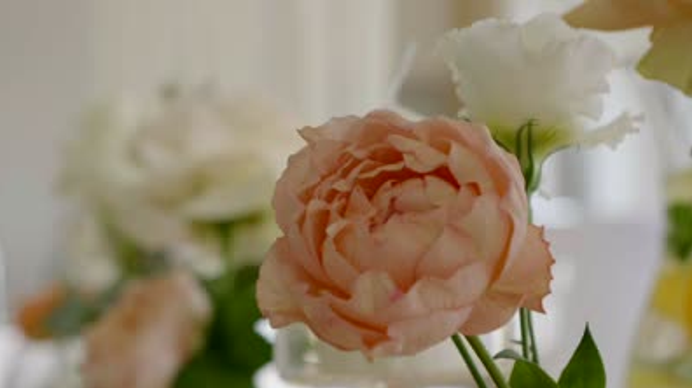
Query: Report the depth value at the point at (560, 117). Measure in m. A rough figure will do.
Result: 0.84 meters.
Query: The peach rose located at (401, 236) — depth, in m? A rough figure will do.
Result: 0.78 meters.
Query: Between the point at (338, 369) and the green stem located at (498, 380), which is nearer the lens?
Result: The green stem located at (498, 380).
